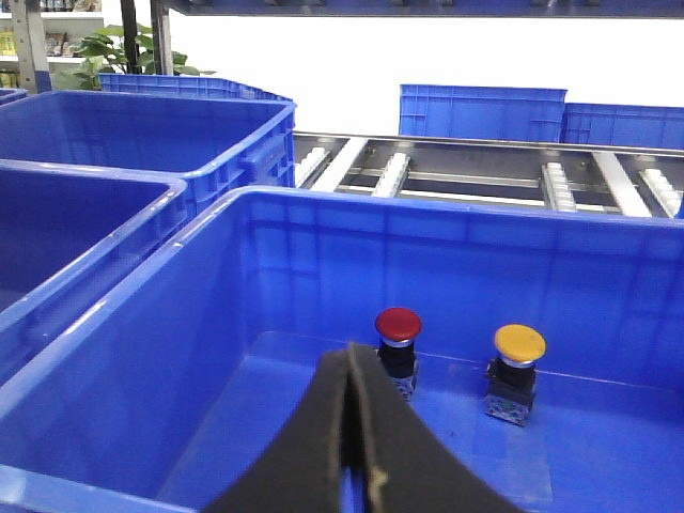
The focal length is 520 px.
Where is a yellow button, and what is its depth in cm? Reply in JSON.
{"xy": [518, 342], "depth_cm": 40.0}
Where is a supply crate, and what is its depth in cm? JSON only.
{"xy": [155, 401], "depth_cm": 35.9}
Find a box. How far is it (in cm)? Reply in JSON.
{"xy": [592, 123], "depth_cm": 136.5}
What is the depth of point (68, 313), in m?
0.335
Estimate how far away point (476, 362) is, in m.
0.484
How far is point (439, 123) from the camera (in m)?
1.241
